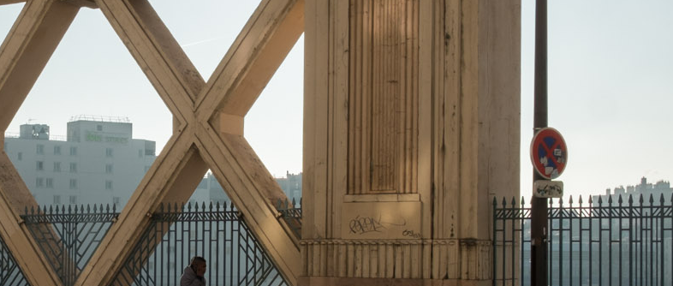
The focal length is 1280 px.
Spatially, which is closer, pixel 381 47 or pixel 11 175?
pixel 381 47

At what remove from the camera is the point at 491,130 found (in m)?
16.1

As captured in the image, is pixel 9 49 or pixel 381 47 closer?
pixel 381 47

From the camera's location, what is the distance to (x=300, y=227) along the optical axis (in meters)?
17.1

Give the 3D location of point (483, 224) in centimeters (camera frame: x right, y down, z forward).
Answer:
(175, 99, 1589)

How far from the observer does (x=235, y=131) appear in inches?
709

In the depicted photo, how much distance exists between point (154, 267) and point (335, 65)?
4407 millimetres

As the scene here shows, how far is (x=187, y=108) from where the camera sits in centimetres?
1794

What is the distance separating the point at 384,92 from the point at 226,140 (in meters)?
2.64

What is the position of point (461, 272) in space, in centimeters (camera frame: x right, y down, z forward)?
(147, 154, 1555)

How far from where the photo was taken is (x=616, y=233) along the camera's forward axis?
1505cm

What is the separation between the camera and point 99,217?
18.6m

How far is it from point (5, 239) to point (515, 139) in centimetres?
785

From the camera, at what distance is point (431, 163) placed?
15.8 metres

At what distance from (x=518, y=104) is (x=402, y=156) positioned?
6.46 feet

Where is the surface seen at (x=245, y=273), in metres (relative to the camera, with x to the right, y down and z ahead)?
(-1.24, 1.79, 17.47)

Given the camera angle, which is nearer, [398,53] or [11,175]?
[398,53]

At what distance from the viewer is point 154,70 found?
18387 millimetres

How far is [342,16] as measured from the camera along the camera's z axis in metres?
16.5

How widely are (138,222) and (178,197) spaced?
0.71m

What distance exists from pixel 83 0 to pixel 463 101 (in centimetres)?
646
